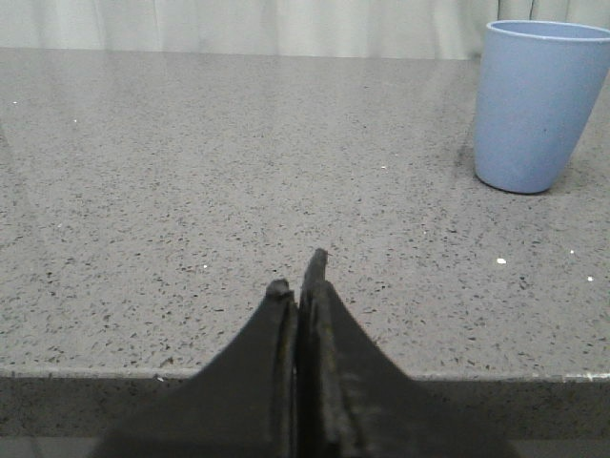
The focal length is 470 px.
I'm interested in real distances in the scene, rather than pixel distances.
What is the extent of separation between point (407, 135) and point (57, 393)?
346 millimetres

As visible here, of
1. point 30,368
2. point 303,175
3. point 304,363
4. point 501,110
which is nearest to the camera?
point 304,363

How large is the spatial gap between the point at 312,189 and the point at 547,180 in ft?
0.535

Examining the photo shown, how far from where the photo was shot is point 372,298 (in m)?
0.227

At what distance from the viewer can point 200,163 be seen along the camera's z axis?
364 millimetres

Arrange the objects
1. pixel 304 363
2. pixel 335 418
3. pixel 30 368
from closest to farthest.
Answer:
pixel 335 418
pixel 304 363
pixel 30 368

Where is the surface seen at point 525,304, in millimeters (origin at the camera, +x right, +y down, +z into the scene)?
(106, 47, 226)

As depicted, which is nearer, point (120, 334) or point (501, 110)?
point (120, 334)

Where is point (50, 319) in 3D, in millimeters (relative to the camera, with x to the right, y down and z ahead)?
(-113, 49, 210)

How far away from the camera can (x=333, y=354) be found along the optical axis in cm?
8.1

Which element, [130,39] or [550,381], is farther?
[130,39]

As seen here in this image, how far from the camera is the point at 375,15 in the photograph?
721mm

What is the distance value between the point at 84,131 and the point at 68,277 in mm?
227

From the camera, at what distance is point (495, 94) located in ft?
1.011

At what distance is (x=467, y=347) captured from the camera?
0.200 metres

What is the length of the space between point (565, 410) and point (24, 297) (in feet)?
0.799

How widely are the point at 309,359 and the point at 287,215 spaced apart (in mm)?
205

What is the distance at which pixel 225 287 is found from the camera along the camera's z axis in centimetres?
23.1

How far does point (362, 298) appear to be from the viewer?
0.227 meters

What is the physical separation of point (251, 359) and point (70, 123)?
16.91 inches

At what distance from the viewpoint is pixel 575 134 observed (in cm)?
30.5

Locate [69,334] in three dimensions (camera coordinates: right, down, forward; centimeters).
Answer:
(-10.1, 5.4, 20.2)

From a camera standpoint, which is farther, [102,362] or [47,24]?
[47,24]
